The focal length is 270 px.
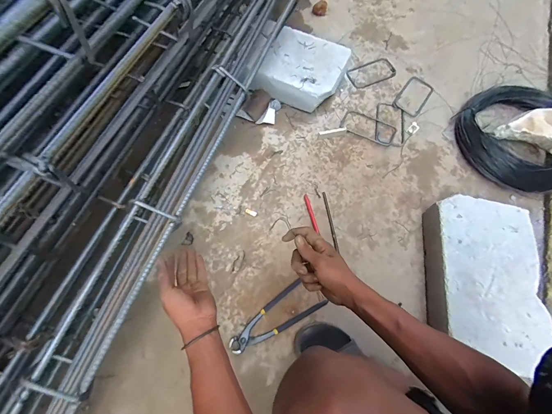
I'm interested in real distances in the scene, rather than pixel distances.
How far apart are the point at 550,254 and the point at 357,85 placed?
62.8cm

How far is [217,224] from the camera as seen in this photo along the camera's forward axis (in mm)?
631

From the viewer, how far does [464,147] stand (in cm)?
69.0

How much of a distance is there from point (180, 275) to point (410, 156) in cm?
62.4

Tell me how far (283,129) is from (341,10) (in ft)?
1.677

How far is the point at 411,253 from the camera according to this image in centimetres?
61.9

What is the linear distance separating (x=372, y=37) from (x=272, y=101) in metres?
0.413

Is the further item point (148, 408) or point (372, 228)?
point (372, 228)

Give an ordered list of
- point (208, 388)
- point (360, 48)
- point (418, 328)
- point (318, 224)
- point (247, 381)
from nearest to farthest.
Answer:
point (208, 388), point (418, 328), point (247, 381), point (318, 224), point (360, 48)

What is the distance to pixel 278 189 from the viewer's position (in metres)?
0.666

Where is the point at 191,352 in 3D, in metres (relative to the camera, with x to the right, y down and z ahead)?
(-0.118, 0.202, 0.378)

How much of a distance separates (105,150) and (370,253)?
56.4cm

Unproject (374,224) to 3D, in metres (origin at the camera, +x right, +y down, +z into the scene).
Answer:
(0.233, 0.042, 0.642)

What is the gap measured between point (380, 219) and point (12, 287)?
677 mm

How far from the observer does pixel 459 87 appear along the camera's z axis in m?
0.773

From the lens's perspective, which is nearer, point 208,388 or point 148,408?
point 208,388

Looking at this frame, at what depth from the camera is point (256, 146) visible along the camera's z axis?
70.6cm

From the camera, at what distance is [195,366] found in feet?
1.204

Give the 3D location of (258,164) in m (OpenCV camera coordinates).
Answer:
(-0.044, -0.109, 0.691)

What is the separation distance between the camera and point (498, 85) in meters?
0.727

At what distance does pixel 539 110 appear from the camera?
0.645m

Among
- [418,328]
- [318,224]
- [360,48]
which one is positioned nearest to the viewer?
[418,328]
